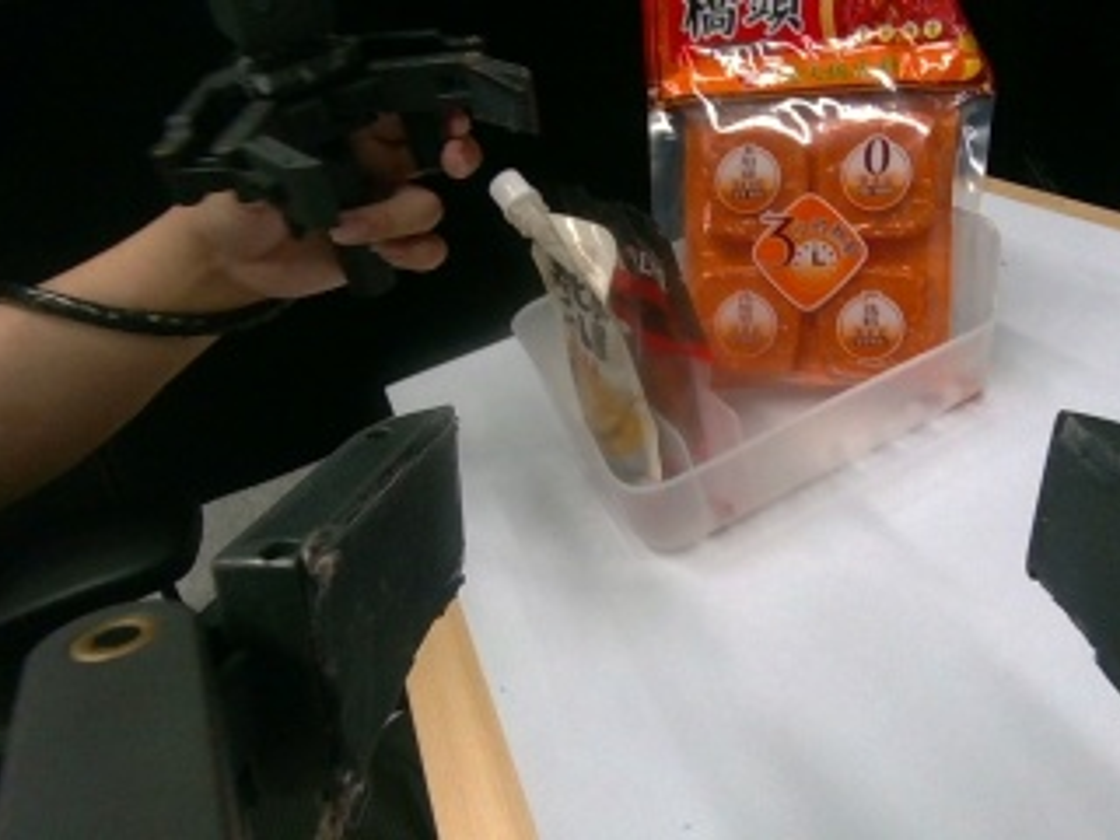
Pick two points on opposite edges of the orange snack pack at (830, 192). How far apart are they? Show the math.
True span ≈ 17.7 cm
Opposite edges: (652, 192), (978, 192)
Span in the image = 978 - 652 = 326 px
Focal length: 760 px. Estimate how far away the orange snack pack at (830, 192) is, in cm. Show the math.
Distance from the camera = focal length · true span / span in the image = 760 · 17.7 / 326 = 41.3 cm
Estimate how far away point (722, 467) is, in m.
0.347
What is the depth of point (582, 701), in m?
0.317
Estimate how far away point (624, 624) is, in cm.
34.6
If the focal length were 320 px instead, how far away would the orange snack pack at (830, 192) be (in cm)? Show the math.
Distance from the camera = focal length · true span / span in the image = 320 · 17.7 / 326 = 17.4 cm
